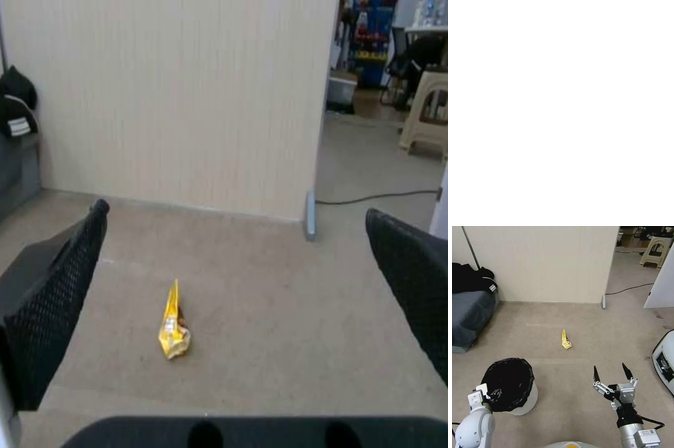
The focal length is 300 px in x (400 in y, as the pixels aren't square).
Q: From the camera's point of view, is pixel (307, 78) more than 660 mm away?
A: yes
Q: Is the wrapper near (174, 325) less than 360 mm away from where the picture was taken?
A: no
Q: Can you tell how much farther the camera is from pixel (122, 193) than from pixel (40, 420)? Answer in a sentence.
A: From the camera, pixel (122, 193) is more distant than pixel (40, 420) by 762 mm.
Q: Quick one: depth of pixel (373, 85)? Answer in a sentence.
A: From where the picture was taken, pixel (373, 85) is about 6109 mm away.
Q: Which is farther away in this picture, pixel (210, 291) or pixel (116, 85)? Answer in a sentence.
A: Between pixel (210, 291) and pixel (116, 85), the more distant from the lens is pixel (116, 85).
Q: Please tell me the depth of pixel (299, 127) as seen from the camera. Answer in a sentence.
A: In this image, the depth of pixel (299, 127) is roughly 1160 mm.
